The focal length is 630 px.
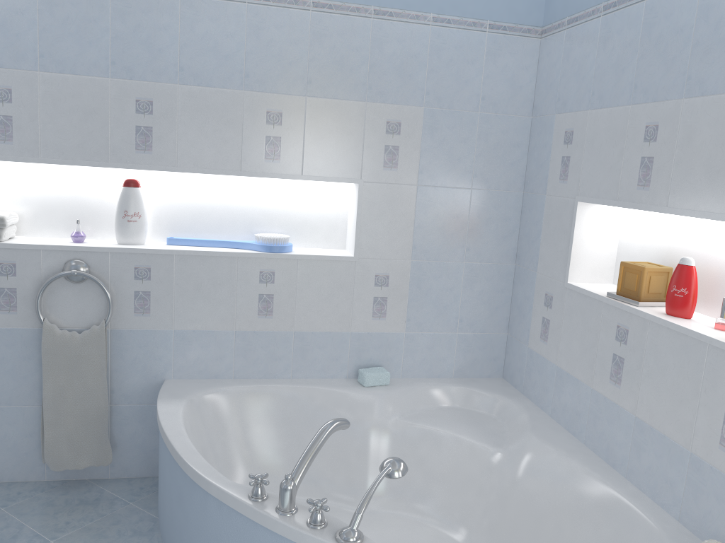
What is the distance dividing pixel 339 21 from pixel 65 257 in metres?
1.46

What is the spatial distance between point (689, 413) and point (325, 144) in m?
1.67

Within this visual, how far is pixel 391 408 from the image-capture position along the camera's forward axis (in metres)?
2.68

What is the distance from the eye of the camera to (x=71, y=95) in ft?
7.88

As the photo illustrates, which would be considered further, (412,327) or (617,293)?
(412,327)

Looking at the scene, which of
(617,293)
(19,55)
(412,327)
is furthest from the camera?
(412,327)

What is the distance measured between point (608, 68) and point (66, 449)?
2.55m

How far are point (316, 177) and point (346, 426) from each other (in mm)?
1143

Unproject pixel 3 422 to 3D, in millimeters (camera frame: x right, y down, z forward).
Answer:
(-1468, 619, 2569)

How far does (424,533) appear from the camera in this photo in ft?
7.94

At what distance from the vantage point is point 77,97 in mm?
2408

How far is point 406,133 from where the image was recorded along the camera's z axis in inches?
106

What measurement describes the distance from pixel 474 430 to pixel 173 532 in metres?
1.22

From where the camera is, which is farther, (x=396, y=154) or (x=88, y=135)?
(x=396, y=154)

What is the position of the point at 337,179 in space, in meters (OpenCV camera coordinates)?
(-0.11, -0.39, 2.66)

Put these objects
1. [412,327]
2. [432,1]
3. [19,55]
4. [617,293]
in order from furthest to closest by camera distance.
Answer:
[412,327]
[432,1]
[19,55]
[617,293]

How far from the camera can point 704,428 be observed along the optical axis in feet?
5.70

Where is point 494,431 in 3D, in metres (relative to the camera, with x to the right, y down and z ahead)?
(0.54, 0.66, 2.59)

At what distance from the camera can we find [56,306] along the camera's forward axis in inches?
99.6

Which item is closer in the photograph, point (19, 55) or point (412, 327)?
point (19, 55)

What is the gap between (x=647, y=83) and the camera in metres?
2.03

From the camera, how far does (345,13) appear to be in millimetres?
2553

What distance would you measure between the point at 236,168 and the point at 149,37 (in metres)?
0.59
